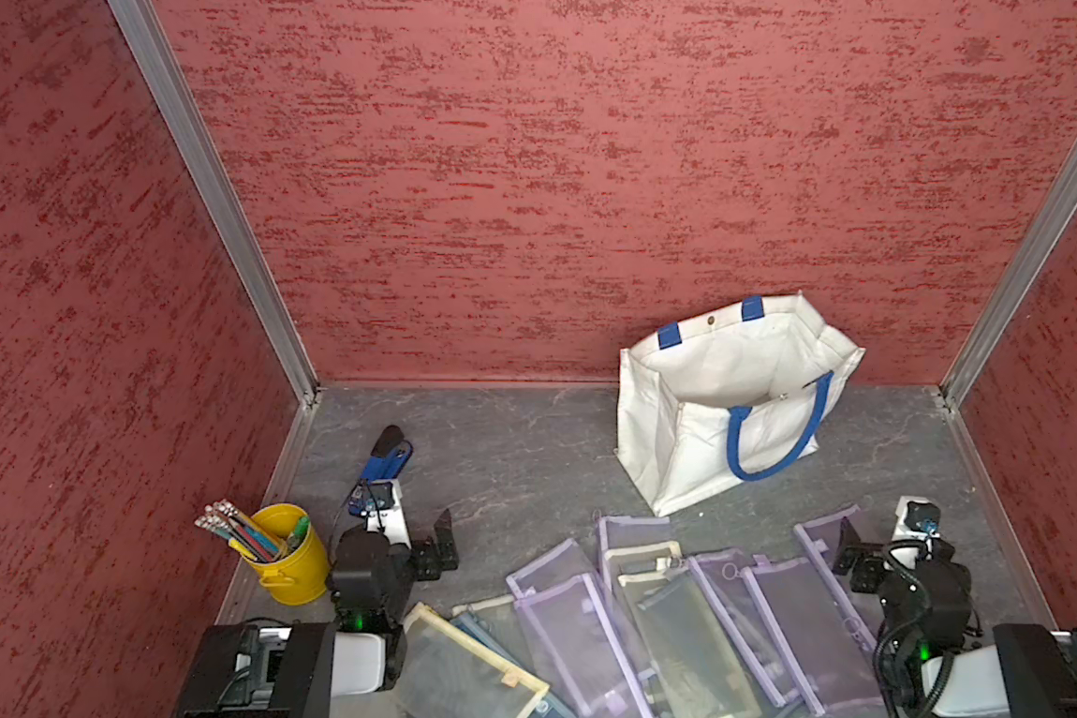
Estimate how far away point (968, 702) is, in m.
0.625
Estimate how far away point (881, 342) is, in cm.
118.9
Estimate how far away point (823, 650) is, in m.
0.918
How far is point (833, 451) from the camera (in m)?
1.149
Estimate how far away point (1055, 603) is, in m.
1.009
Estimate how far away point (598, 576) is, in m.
0.948
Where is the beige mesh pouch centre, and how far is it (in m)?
(702, 683), 0.850 m
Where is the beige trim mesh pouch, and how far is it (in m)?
(473, 697), 0.884 m
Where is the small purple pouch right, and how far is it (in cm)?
(819, 537), 102.2 cm
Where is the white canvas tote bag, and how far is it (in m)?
(745, 389), 1.144 m
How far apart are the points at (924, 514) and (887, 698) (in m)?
0.214
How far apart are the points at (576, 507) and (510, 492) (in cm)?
11.3
